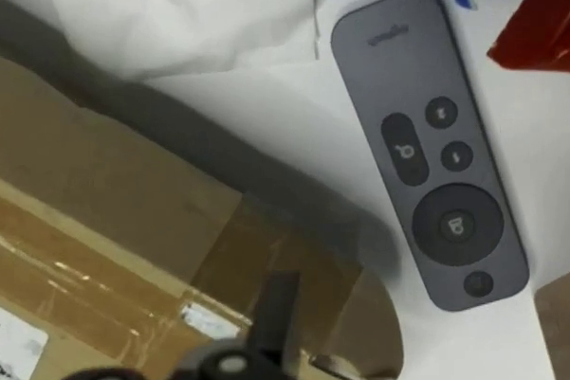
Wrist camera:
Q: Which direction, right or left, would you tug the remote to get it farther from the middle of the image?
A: right
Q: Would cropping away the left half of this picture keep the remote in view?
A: yes
